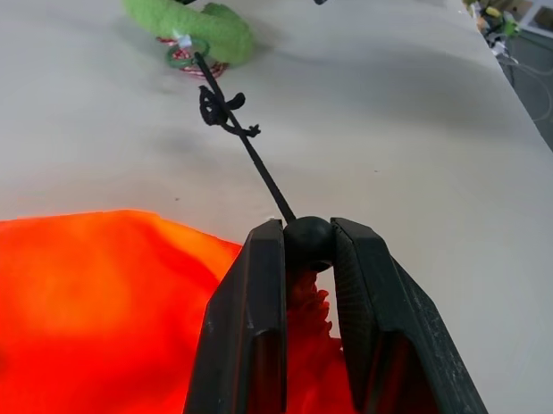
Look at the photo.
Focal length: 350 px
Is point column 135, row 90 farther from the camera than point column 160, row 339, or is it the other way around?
point column 135, row 90
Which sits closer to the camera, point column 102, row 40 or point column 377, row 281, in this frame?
point column 377, row 281
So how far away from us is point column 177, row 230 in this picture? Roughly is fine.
14 cm
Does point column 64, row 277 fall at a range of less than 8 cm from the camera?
nope
